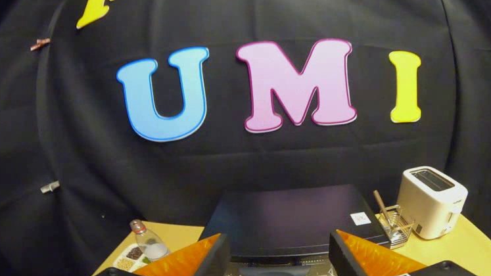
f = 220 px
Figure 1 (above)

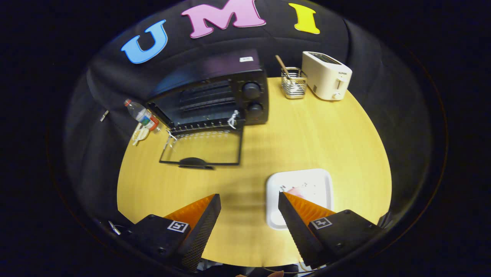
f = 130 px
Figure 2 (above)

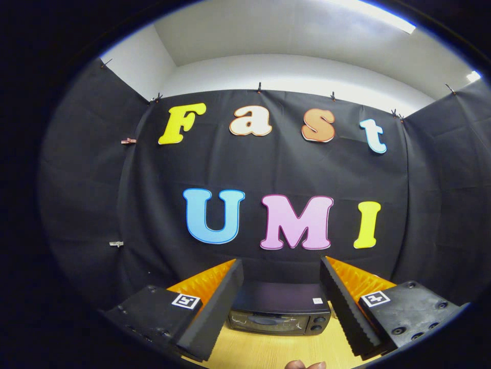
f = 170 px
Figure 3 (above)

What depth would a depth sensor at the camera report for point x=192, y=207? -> Depth: 89.4 cm.
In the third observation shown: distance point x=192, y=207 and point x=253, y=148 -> Roughly 51.2 cm.
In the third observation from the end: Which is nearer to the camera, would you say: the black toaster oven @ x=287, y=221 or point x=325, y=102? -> The black toaster oven @ x=287, y=221 is closer to the camera.
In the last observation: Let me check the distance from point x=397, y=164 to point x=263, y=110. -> It comes to 106.8 cm.
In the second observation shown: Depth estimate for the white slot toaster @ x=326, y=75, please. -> Looks like 28.0 cm.
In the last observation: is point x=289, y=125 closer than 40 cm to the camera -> no
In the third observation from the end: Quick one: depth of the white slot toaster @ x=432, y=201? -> The camera is 34.8 cm from the white slot toaster @ x=432, y=201.
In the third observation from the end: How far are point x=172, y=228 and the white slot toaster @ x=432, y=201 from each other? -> About 79.2 cm, straight-line.
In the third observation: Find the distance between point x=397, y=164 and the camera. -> Maybe 82.1 cm.
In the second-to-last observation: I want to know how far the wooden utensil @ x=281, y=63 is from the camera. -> Somewhere near 35.5 cm.
